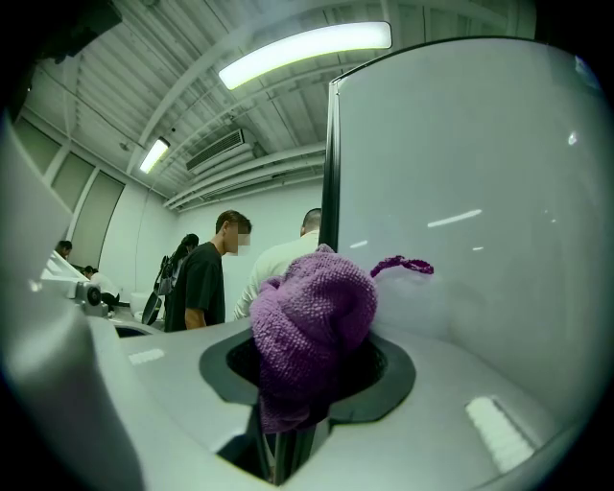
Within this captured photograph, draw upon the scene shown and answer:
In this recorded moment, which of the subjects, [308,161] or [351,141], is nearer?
[351,141]

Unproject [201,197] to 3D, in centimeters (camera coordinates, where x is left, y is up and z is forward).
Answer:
(216.7, 95.0, 253.4)

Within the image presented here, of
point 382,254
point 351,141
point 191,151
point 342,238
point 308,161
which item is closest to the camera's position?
point 382,254

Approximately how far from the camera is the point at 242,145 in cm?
144.5

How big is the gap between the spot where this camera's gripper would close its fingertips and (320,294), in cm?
5.4

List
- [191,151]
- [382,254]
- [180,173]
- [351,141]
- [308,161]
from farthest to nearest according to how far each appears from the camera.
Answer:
[180,173]
[191,151]
[308,161]
[351,141]
[382,254]

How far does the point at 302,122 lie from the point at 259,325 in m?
1.900

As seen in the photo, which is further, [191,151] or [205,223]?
[205,223]

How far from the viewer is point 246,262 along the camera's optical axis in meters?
1.925

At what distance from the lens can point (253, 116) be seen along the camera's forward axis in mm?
1280

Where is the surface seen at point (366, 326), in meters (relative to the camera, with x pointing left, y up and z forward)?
(-0.028, -0.040, 0.062)

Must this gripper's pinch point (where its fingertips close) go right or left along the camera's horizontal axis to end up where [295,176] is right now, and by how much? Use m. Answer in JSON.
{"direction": "left", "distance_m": 0.143}

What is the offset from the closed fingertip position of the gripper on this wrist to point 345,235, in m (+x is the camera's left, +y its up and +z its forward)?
(-0.042, 0.060, 0.022)

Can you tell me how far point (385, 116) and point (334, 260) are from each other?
0.624ft

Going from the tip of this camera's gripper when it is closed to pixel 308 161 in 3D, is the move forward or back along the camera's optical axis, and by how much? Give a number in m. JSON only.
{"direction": "forward", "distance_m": 1.373}

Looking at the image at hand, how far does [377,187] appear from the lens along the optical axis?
0.119 metres

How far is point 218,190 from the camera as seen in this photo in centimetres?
236.3

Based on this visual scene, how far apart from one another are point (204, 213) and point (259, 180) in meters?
1.516

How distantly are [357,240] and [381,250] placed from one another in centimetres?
2.3

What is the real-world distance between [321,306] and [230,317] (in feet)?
7.618

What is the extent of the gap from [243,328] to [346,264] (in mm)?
63

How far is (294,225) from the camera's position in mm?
1783

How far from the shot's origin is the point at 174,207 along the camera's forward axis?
9.340 ft

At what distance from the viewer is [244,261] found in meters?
1.937

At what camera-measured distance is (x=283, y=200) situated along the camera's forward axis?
6.338 feet

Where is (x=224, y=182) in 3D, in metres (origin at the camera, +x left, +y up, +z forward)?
(1.276, 0.928, 1.955)

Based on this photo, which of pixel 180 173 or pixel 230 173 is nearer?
pixel 230 173
